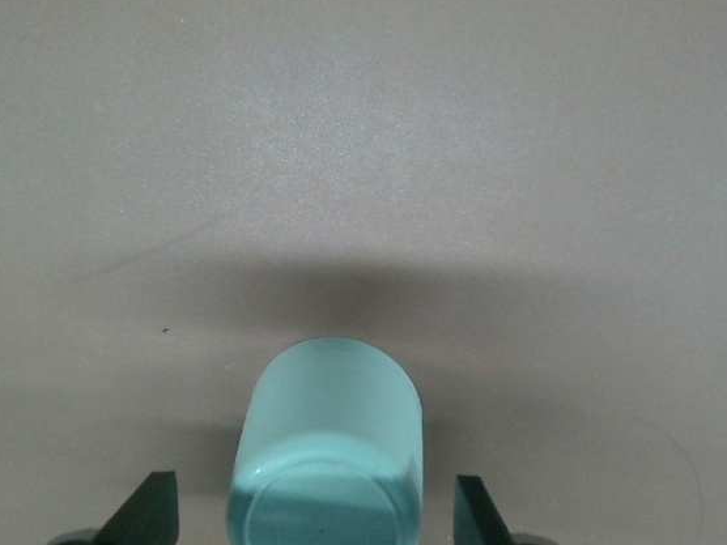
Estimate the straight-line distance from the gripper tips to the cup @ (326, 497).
2.5 centimetres
